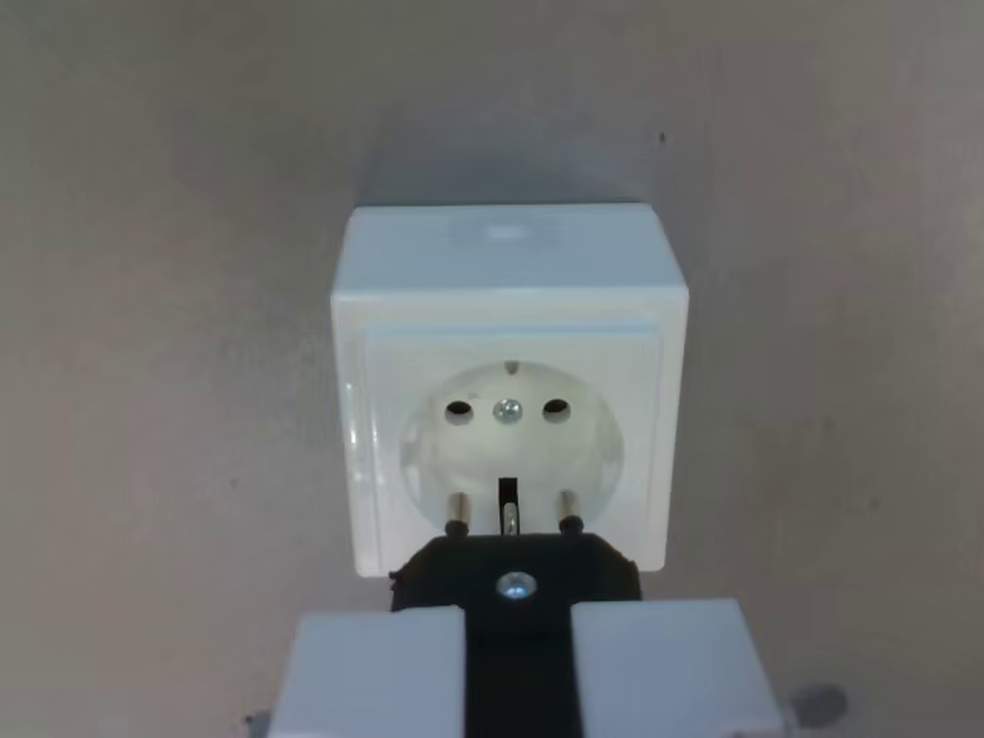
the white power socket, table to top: 5.1 cm
